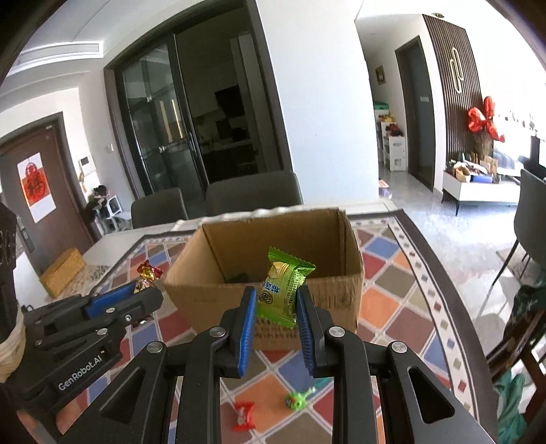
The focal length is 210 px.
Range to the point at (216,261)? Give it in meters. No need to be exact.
0.4 metres
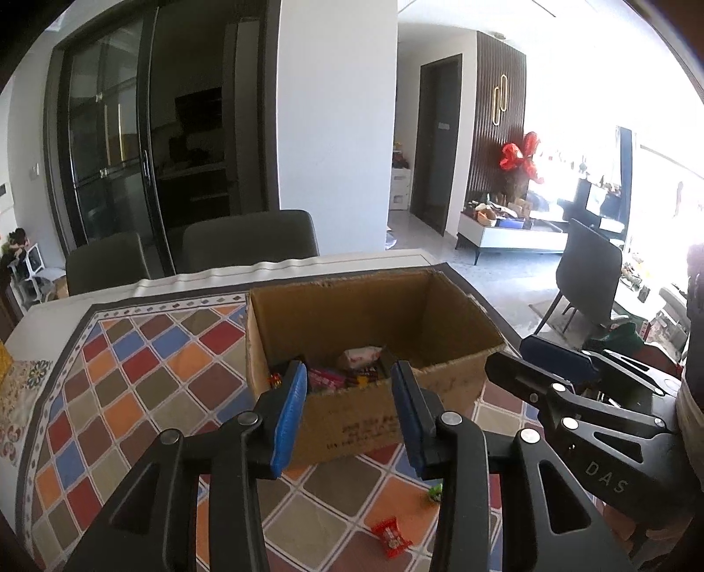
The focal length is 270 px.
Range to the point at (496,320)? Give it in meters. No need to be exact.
0.5 metres
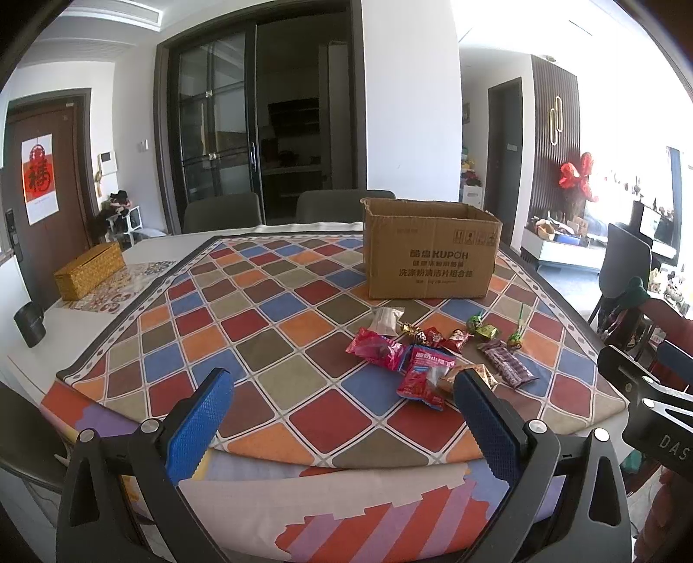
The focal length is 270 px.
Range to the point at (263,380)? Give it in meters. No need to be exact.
0.3 metres
